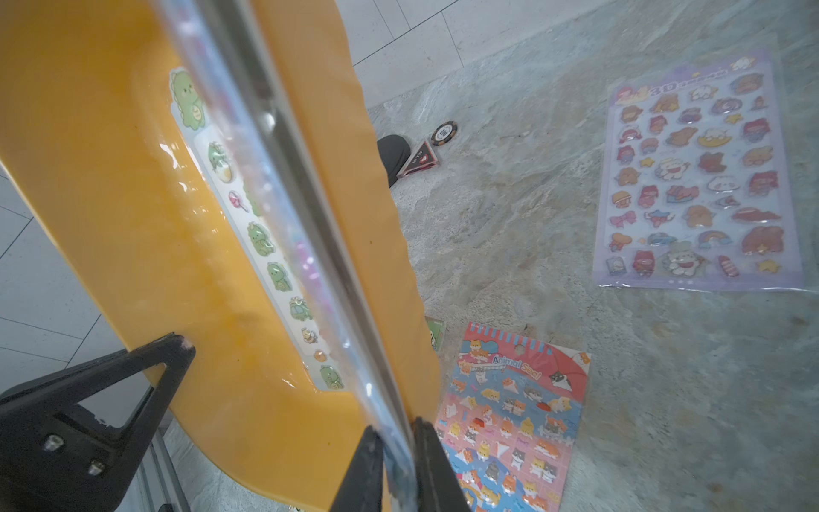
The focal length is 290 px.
<question>With 9 in more along my pointing direction, would I still be short of the panda sticker sheet @ [698, 225]? Reply YES or NO.</question>
<answer>NO</answer>
<question>Shift needed to aim at the panda sticker sheet @ [698, 225], excluding any forward motion? Measure in inches. A rough figure will do.</question>
<answer>8 right and 1 up</answer>
